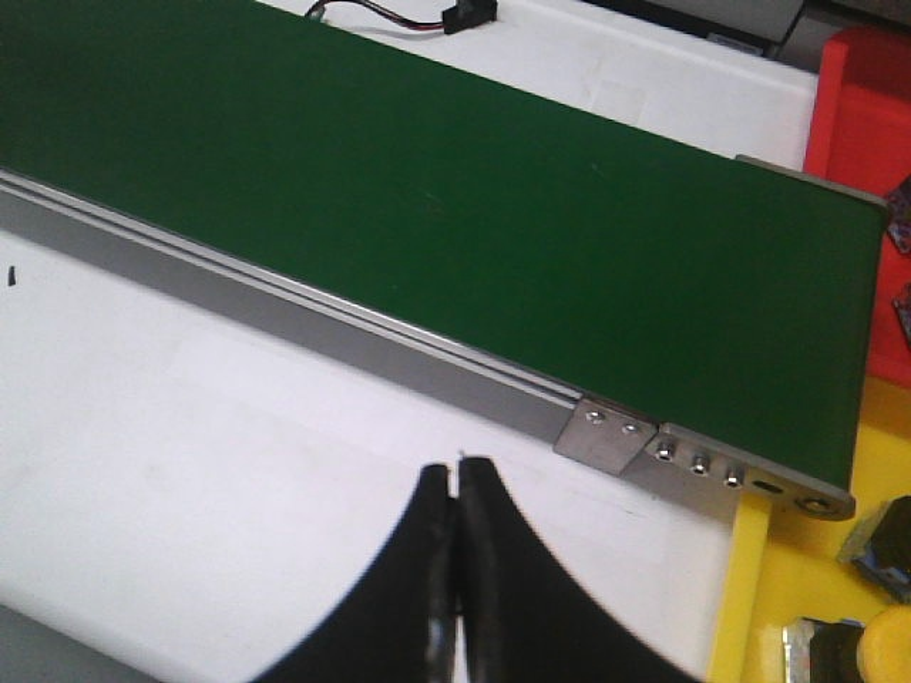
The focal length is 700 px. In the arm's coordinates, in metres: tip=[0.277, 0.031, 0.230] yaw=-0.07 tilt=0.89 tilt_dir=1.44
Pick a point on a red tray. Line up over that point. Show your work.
Red tray: at (859, 148)
Where the gripper would land: (430, 653)
Offset right in the image: about 0.274 m
Offset up in the image: about 0.292 m
Image right, in the arm's axes = (cos(yaw), sin(yaw)) = (cos(-0.07), sin(-0.07)) = (0.998, -0.070)
Image up, in the arm's axes = (-sin(yaw), cos(yaw)) = (0.070, 0.998)
Move = offset right * image right + offset up * image up = 0.274 * (0.998, -0.070) + 0.292 * (0.070, 0.998) = (0.294, 0.272) m
Target = tip + move = (0.277, 0.031) + (0.294, 0.272) = (0.571, 0.303) m
Length of the move = sqrt(0.294^2 + 0.272^2) = 0.401 m
Lined up to begin with (within 0.02 m)? 0.401 >= 0.02, so no
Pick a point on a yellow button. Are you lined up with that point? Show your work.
Yellow button: at (884, 648)
Where the gripper would land: (430, 653)
Offset right in the image: about 0.155 m
Offset up in the image: about -0.007 m
Image right, in the arm's axes = (cos(yaw), sin(yaw)) = (cos(-0.07), sin(-0.07)) = (0.998, -0.070)
Image up, in the arm's axes = (-sin(yaw), cos(yaw)) = (0.070, 0.998)
Move = offset right * image right + offset up * image up = 0.155 * (0.998, -0.070) + (-0.007) * (0.070, 0.998) = (0.154, -0.018) m
Target = tip + move = (0.277, 0.031) + (0.154, -0.018) = (0.431, 0.013) m
Length of the move = sqrt(0.154^2 + (-0.018)^2) = 0.155 m
Lined up (within 0.02 m)? 0.155 >= 0.02, so no
